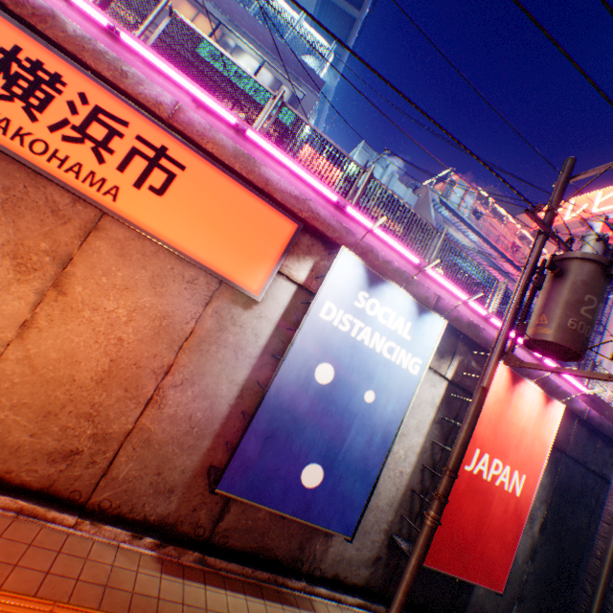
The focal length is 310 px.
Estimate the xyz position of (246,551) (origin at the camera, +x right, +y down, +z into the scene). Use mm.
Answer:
(-1048, 4285, 5367)

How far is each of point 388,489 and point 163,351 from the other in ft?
17.3

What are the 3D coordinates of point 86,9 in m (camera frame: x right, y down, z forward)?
(-3.43, -4.64, 4.78)

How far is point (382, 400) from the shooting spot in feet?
18.4

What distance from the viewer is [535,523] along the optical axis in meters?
7.95

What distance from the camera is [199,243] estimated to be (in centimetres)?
505

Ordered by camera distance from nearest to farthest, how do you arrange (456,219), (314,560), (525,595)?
(314,560)
(525,595)
(456,219)

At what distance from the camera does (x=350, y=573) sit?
6.05 meters

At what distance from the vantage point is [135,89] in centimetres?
471

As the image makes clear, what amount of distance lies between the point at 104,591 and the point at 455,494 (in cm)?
599

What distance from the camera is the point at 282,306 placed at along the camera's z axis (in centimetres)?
567

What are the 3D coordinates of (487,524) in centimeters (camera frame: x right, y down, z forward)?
(380, 458, 645)

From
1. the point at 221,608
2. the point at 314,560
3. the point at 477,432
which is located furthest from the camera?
the point at 477,432

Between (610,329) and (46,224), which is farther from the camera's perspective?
(610,329)

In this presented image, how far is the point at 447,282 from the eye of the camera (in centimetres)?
748

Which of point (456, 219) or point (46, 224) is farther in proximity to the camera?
point (456, 219)

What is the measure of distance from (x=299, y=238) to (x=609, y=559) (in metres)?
9.58

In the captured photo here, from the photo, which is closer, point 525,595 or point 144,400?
point 144,400

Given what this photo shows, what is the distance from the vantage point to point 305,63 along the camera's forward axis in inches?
701

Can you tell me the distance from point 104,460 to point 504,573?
8305 millimetres

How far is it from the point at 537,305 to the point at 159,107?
271 inches

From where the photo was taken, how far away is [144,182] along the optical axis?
4.78 m

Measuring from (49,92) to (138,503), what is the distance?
6.24 meters
